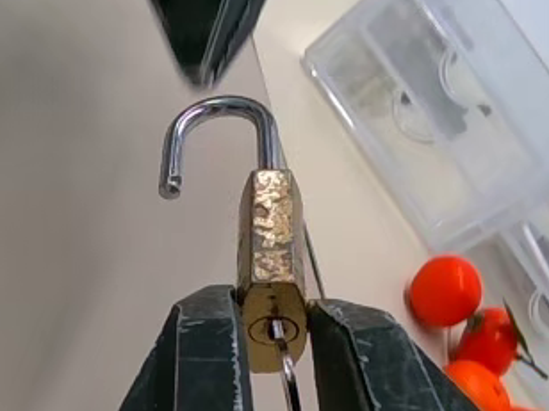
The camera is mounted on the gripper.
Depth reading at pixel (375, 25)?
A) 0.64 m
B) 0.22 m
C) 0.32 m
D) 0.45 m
D)
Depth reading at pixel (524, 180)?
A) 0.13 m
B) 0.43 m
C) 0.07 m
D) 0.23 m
B)
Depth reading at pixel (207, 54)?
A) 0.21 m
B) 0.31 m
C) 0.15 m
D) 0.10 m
C)
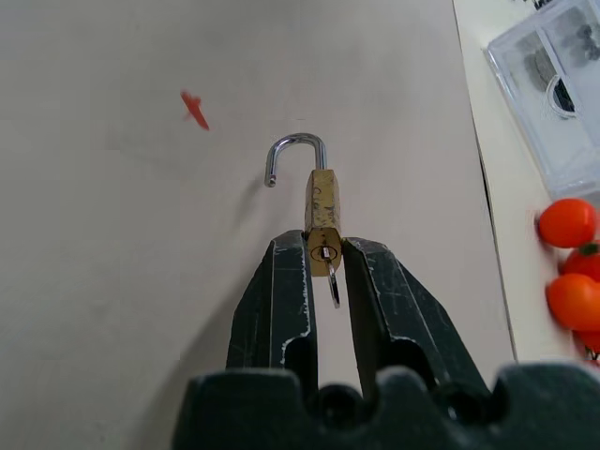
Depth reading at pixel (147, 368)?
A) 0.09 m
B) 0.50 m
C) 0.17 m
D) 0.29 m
A)
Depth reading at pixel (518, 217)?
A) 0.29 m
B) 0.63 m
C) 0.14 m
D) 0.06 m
A)
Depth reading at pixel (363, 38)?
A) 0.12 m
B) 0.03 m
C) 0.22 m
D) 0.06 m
C)
